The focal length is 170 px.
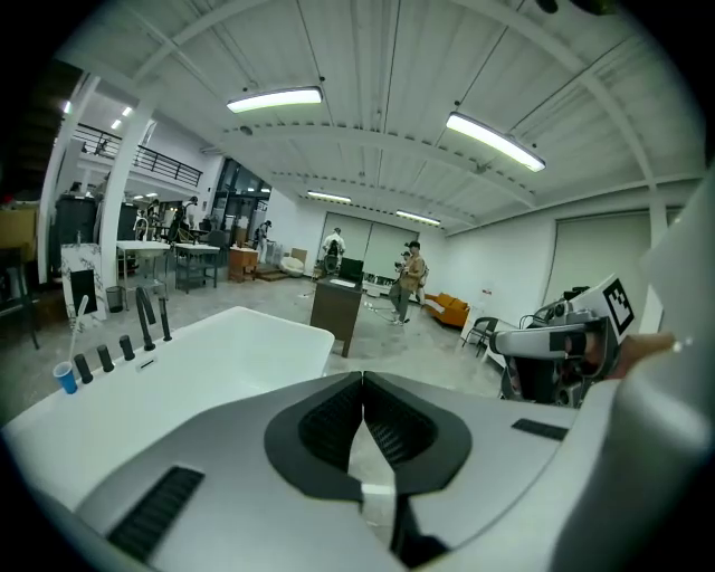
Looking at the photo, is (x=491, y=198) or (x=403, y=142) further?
(x=491, y=198)

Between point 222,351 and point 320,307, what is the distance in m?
1.09

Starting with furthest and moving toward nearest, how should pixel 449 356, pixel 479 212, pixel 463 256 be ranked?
1. pixel 463 256
2. pixel 479 212
3. pixel 449 356

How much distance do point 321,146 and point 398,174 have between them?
156.5 cm

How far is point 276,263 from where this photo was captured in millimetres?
5428

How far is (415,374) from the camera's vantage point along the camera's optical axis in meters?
1.73

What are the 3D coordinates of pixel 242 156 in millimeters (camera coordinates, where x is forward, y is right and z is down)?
(2626, -2492, -2801)

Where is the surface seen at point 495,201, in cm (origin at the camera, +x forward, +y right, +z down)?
(265.9, 274.9, -175.6)

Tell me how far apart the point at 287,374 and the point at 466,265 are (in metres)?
4.90

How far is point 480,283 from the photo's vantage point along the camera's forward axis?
136.88 inches

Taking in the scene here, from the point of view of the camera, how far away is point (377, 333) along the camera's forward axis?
2682mm

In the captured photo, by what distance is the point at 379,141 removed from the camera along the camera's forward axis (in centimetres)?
189.9

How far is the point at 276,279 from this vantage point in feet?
15.36

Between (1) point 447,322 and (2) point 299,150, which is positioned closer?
(2) point 299,150

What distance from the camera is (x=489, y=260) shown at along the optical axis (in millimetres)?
3309

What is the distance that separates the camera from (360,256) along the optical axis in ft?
17.42

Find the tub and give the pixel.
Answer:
(201, 358)

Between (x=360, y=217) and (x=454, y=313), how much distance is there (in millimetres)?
3828
